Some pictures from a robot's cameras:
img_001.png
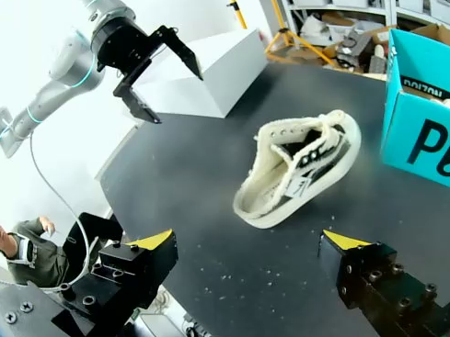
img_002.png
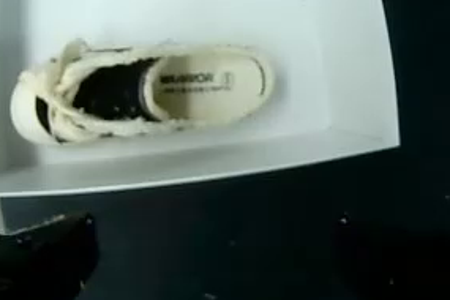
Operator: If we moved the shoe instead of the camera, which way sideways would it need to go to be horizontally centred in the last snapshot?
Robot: right
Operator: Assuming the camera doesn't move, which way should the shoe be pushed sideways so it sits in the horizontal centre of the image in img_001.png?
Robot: left
